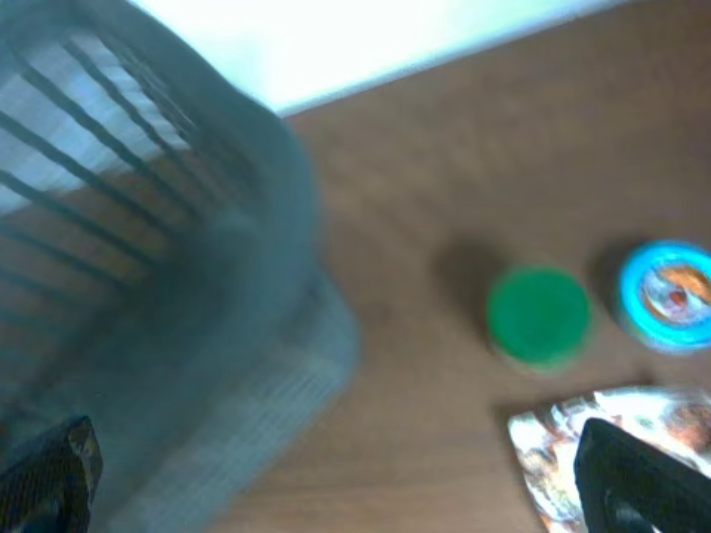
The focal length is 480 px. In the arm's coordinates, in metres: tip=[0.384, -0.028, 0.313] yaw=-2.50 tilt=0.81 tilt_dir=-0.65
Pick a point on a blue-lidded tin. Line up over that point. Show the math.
Blue-lidded tin: at (680, 295)
Going straight down, the gripper lands at: (452, 438)
Offset right in the picture ≈ 0.172 m
Offset up in the picture ≈ 0.099 m
Picture right, in the arm's axes = (cos(yaw), sin(yaw)) = (cos(-2.50), sin(-2.50)) = (-0.801, -0.598)
Picture up, in the arm's axes = (-sin(yaw), cos(yaw)) = (0.598, -0.801)
Move = offset right × picture right + offset up × picture up = 0.172 × (-0.801, -0.598) + 0.099 × (0.598, -0.801) = (-0.079, -0.182) m
New position = tip + move = (0.384, -0.028) + (-0.079, -0.182) = (0.305, -0.210) m
Length of the move = √((-0.079)² + (-0.182)²) = 0.198 m
Lined up already (within 0.02 m)? 0.198 ≥ 0.02, so no
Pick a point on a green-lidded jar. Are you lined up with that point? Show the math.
Green-lidded jar: at (539, 302)
Going straight down, the gripper lands at: (452, 438)
Offset right in the picture ≈ 0.070 m
Offset up in the picture ≈ 0.087 m
Picture right, in the arm's axes = (cos(yaw), sin(yaw)) = (cos(-2.50), sin(-2.50)) = (-0.801, -0.598)
Picture up, in the arm's axes = (-sin(yaw), cos(yaw)) = (0.598, -0.801)
Move = offset right × picture right + offset up × picture up = 0.070 × (-0.801, -0.598) + 0.087 × (0.598, -0.801) = (-0.004, -0.112) m
New position = tip + move = (0.384, -0.028) + (-0.004, -0.112) = (0.380, -0.140) m
Length of the move = √((-0.004)² + (-0.112)²) = 0.112 m
Lined up (within 0.02 m)? 0.112 ≥ 0.02, so no
